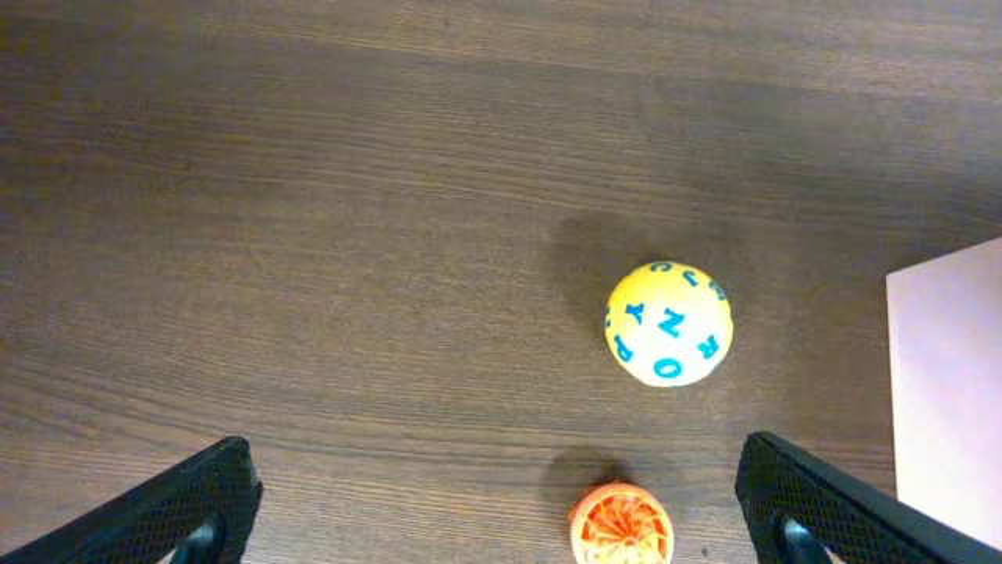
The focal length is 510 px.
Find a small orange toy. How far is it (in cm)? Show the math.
Location: (620, 524)
Endpoints: (572, 523), (670, 523)
Span in pixels = 670 − 572 = 98 px
Real span ≈ 5.1 cm
Distance from the camera = focal length × real span ÷ span in pixels = 510 × 5.1 ÷ 98 = 26.5 cm
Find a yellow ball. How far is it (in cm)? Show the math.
Location: (669, 326)
Endpoints: (605, 324), (731, 324)
Span in pixels = 731 − 605 = 126 px
Real span ≈ 6.2 cm
Distance from the camera = focal length × real span ÷ span in pixels = 510 × 6.2 ÷ 126 = 25.1 cm
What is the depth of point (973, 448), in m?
0.210
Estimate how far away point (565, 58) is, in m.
0.352
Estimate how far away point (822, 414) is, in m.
0.297
